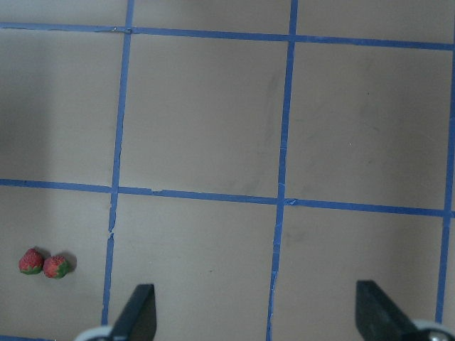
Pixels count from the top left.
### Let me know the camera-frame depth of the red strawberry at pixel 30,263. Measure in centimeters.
The red strawberry at pixel 30,263 sits 46.6 cm from the camera.

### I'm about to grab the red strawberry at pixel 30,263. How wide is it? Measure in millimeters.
The real-world width of the red strawberry at pixel 30,263 is close to 32 mm.

